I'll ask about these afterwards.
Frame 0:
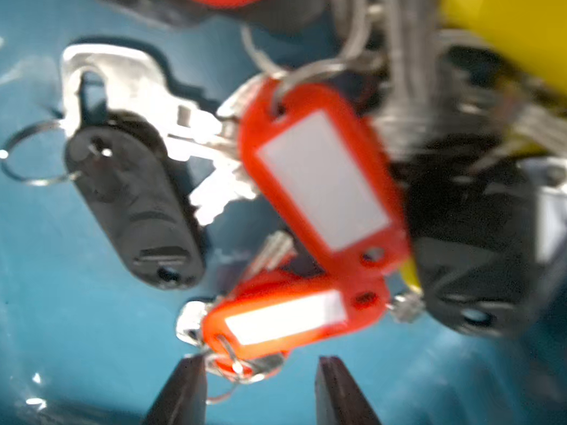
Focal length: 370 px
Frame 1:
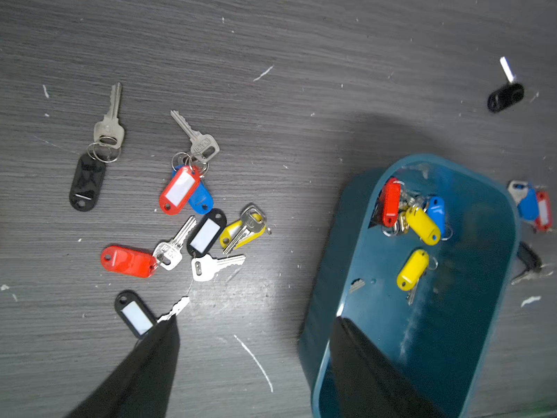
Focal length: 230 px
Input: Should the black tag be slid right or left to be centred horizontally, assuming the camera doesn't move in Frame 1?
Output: Right.
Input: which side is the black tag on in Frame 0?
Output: Left.
